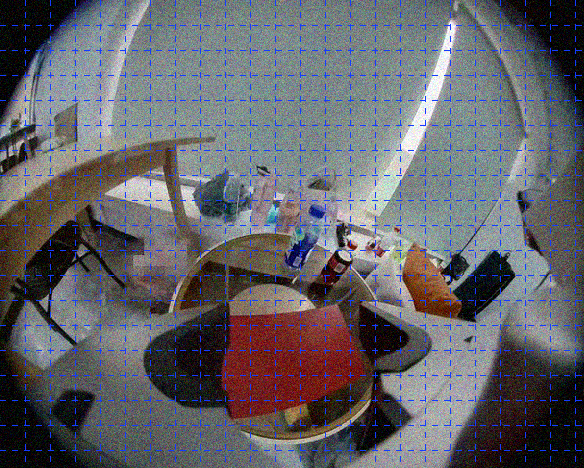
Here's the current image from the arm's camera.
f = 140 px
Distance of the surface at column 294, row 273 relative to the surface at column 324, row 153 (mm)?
Around 593 mm.
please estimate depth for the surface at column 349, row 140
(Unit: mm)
Around 587 mm.
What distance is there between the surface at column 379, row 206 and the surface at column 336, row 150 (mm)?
Around 445 mm.
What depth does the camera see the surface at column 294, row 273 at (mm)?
Around 414 mm.
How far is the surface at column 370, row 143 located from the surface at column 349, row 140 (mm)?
Around 124 mm.
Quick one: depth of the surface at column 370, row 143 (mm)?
Around 597 mm.
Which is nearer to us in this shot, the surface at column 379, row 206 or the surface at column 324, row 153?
The surface at column 324, row 153.
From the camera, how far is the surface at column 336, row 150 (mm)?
Around 621 mm.
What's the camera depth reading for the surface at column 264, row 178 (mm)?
Around 475 mm.
